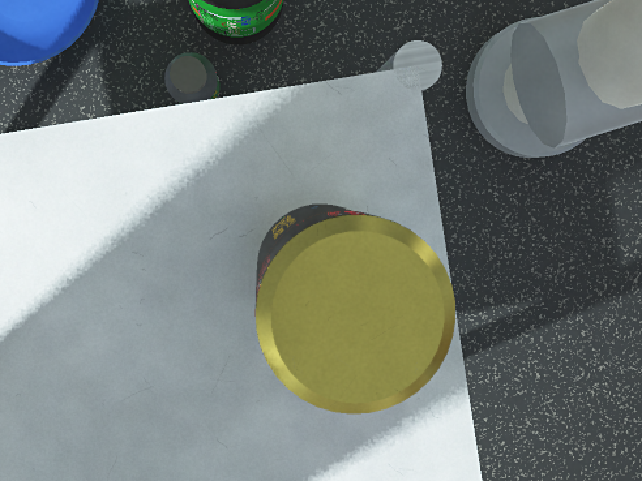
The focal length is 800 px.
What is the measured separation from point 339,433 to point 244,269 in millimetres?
82

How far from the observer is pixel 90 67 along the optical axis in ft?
2.473

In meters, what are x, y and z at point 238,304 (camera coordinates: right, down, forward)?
(-0.035, 0.027, 0.338)

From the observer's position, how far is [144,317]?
33.5 centimetres

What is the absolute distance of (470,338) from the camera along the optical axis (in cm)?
80.0

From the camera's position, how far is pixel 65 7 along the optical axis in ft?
2.439

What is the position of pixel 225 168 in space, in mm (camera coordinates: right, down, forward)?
(-40, -30, 334)

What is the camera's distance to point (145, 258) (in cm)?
33.4

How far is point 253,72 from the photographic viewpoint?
766 mm

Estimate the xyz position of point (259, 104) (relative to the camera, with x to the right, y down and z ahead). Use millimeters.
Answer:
(-26, -56, 333)

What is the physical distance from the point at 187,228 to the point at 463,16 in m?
0.528

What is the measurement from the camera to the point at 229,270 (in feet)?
1.105

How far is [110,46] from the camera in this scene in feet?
2.474

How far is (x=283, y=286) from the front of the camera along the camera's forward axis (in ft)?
0.670
